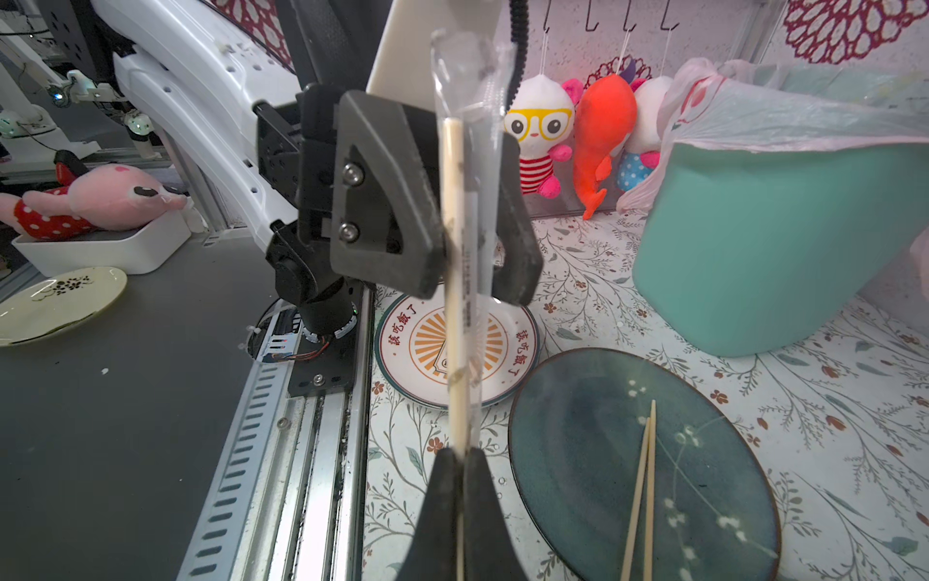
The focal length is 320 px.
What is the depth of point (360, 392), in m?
0.367
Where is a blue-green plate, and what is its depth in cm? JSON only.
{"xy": [582, 402], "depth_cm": 34.2}
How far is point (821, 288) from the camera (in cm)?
32.3
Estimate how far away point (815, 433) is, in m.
0.328
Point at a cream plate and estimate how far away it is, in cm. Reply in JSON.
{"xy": [82, 297], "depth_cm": 47.6}
